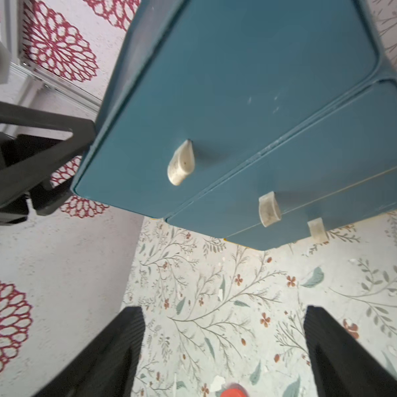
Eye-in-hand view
what depth is the pale handle near x=181, y=163 at Answer: approx. 4.6 inches
Which is more close to camera, the surface at x=103, y=311 or the surface at x=49, y=47? Answer: the surface at x=49, y=47
Say how far the surface at x=49, y=47 is from the pale handle near x=181, y=163. Answer: approx. 27.3 inches
Not the pixel distance, the real one: how far is the surface at x=222, y=288 from the surface at x=103, y=311? Answer: approx. 20.1 inches
Estimate the camera's range to the surface at x=17, y=190. Answer: approx. 6.3 inches
Work out how far the surface at x=108, y=135 is from the camera's viewpoint. Answer: approx. 5.0 inches
How far away from the viewer does the surface at x=0, y=366 sit? Answer: approx. 22.2 inches
Figure out whether the surface at x=222, y=288 or the surface at x=243, y=313 is nearer the camera. Answer: the surface at x=243, y=313
